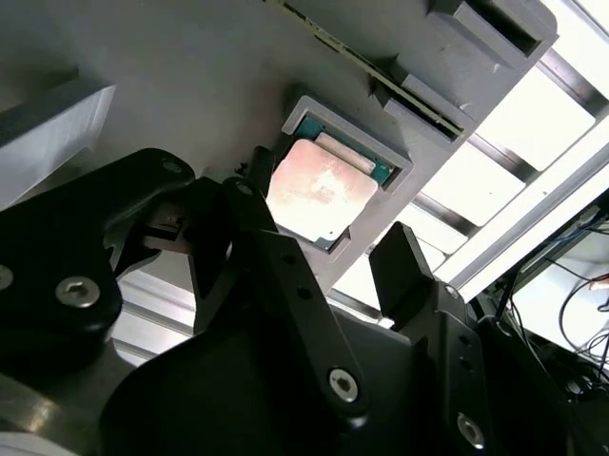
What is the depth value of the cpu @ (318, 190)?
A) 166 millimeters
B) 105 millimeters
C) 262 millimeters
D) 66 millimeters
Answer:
A) 166 millimeters
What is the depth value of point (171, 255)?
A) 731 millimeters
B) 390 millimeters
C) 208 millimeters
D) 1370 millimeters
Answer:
C) 208 millimeters
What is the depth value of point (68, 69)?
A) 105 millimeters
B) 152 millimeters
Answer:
B) 152 millimeters
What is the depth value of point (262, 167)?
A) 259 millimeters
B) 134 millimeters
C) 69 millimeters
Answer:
B) 134 millimeters
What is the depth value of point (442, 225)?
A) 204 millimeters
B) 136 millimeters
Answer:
A) 204 millimeters
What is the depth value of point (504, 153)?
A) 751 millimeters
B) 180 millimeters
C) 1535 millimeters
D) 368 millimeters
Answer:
B) 180 millimeters
